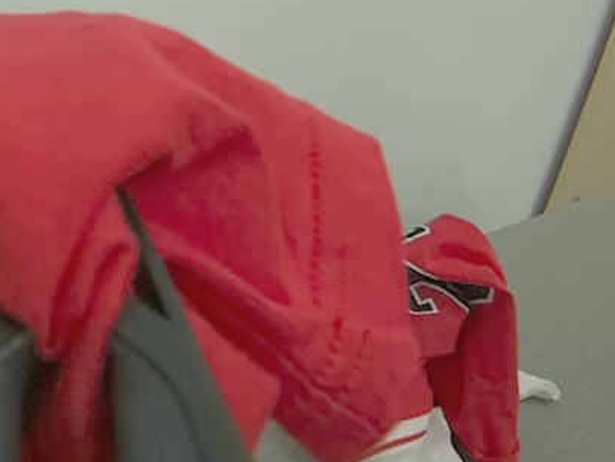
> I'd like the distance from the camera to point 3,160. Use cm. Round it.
about 8 centimetres
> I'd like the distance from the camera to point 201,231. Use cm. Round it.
about 11 centimetres
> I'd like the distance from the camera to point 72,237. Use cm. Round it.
about 8 centimetres
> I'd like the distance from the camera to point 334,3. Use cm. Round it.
about 97 centimetres
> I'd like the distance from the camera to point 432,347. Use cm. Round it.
about 54 centimetres
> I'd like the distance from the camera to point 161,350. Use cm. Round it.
about 8 centimetres
